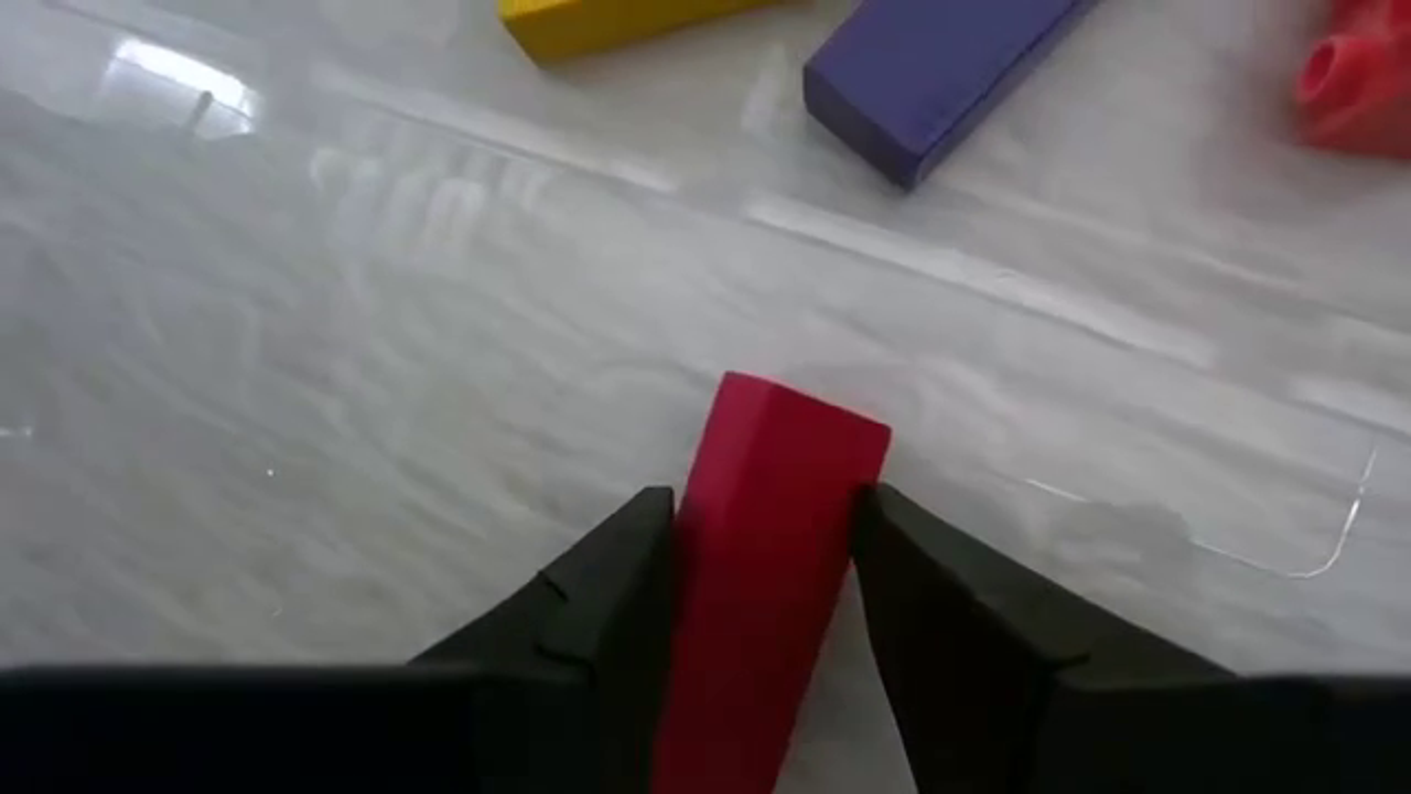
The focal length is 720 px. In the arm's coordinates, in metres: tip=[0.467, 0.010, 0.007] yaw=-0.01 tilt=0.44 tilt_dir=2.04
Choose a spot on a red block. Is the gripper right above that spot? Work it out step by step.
Red block: pixel (785, 442)
Where the gripper would land: (775, 517)
Gap right in the picture ≈ 0.003 m
Gap up in the picture ≈ 0.012 m
Picture right, in the arm's axes = (cos(yaw), sin(yaw)) = (cos(-0.01), sin(-0.01)) = (1.000, -0.010)
Picture up, in the arm's axes = (-sin(yaw), cos(yaw)) = (0.010, 1.000)
Move = gap right · picture right + gap up · picture up = 0.003 · (1.000, -0.010) + 0.012 · (0.010, 1.000) = (0.003, 0.012) m
Target = tip + move = (0.467, 0.010) + (0.003, 0.012) = (0.470, 0.022) m
Length of the move = √(0.003² + 0.012²) = 0.012 m
Lined up (within 0.02 m)? 0.012 < 0.02, so yes
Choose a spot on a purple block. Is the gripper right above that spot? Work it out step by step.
Purple block: pixel (938, 80)
Where the gripper would land: (775, 517)
Gap right in the picture ≈ 0.023 m
Gap up in the picture ≈ 0.062 m
Picture right, in the arm's axes = (cos(yaw), sin(yaw)) = (cos(-0.01), sin(-0.01)) = (1.000, -0.010)
Picture up, in the arm's axes = (-sin(yaw), cos(yaw)) = (0.010, 1.000)
Move = gap right · picture right + gap up · picture up = 0.023 · (1.000, -0.010) + 0.062 · (0.010, 1.000) = (0.024, 0.062) m
Target = tip + move = (0.467, 0.010) + (0.024, 0.062) = (0.491, 0.072) m
Length of the move = √(0.024² + 0.062²) = 0.066 m
Lined up (within 0.02 m)? 0.066 ≥ 0.02, so no
